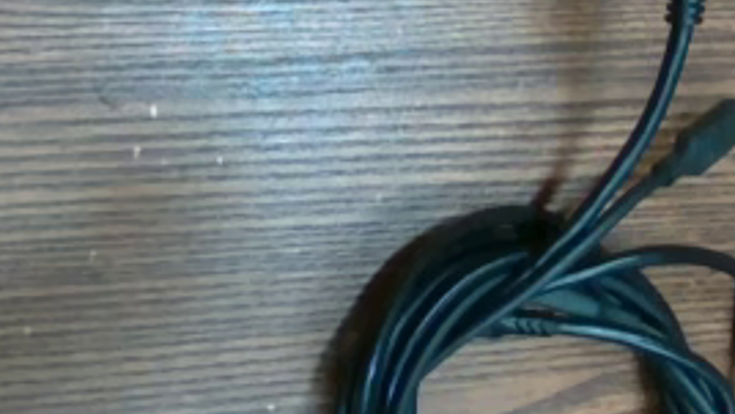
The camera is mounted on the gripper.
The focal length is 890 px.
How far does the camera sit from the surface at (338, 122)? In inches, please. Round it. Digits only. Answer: 9
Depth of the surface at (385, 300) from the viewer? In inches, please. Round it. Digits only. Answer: 9
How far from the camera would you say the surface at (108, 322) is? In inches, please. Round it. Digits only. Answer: 9
